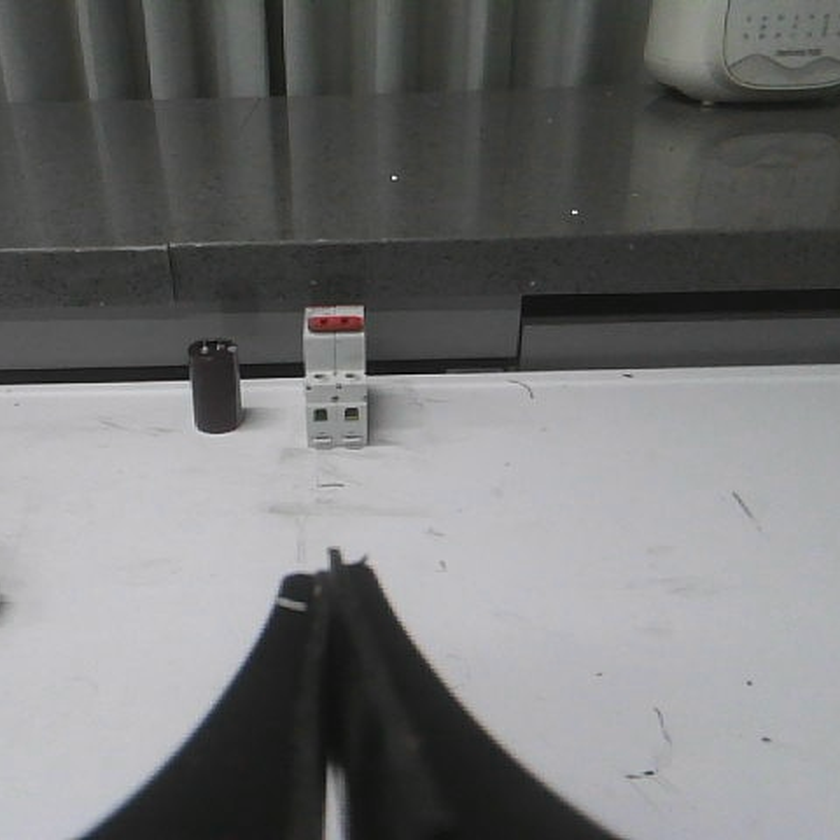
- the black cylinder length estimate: 6 cm
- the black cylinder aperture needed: 3 cm
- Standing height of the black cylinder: 5 cm
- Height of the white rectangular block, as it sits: 7 cm
